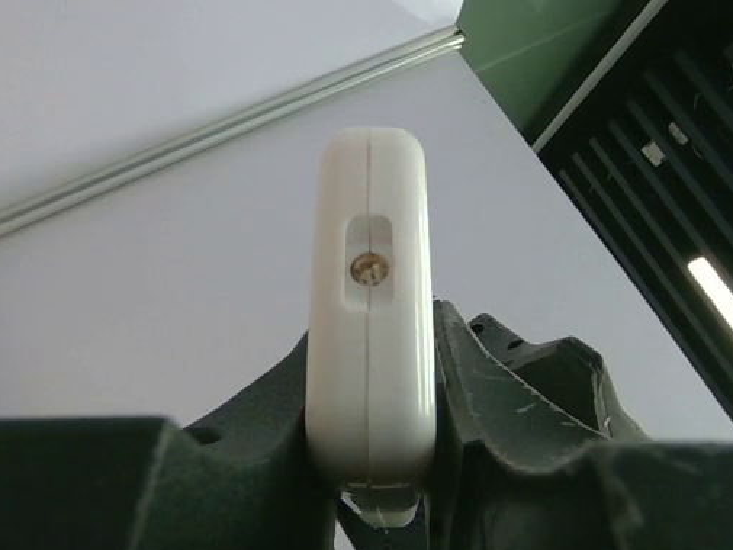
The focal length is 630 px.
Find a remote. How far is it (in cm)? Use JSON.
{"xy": [370, 292], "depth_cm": 9.0}
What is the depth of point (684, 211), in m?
2.379
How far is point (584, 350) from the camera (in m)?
0.179
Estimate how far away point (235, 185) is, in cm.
96.4
